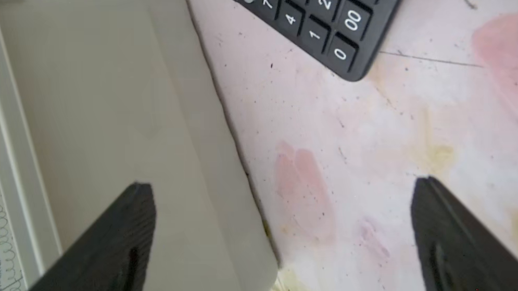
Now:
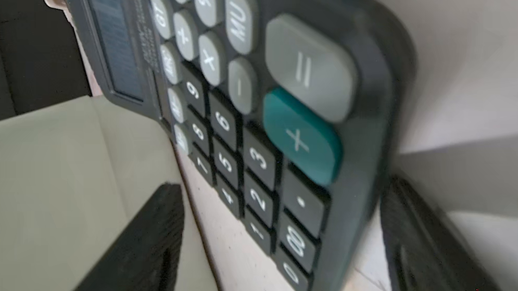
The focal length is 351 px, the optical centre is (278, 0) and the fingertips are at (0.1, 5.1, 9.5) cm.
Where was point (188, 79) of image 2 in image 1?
out of view
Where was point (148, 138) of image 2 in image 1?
[182, 25]
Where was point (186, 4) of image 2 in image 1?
out of view
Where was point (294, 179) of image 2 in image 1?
out of view
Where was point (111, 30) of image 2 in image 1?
out of view
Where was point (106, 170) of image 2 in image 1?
[154, 45]
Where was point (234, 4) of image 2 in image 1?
out of view
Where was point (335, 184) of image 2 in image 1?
out of view
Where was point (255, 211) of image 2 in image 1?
[317, 16]
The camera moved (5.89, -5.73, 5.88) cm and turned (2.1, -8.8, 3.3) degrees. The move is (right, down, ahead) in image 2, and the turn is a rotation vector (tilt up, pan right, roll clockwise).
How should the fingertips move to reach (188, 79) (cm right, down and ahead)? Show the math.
Same point in image 1: out of view, so can't triangulate
Depth by eye ≈ 12.5 cm
Right of the camera ≈ -3.2 cm
Down from the camera ≈ 2.6 cm
From the fingertips = (right, down, depth) - fingertips = (-3.2, 2.6, 12.5) - (0.1, 5.1, 9.5) = (-3.3, -2.5, 3.0) cm
Would closing now pinch that exact spot? no
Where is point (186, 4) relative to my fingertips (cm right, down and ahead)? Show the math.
Same point in image 1: out of view, so can't triangulate
Depth by eye ≈ 10.8 cm
Right of the camera = (x - centre x) × depth / focal length = (186 - 278) × 10.8 / 351 = -2.8 cm
Down from the camera = (y - centre y) × depth / focal length = (4 - 0) × 10.8 / 351 = 0.1 cm
From the fingertips = (right, down, depth) - fingertips = (-2.8, 0.1, 10.8) - (0.1, 5.1, 9.5) = (-2.9, -5.0, 1.3) cm
Would closing now pinch that exact spot? no
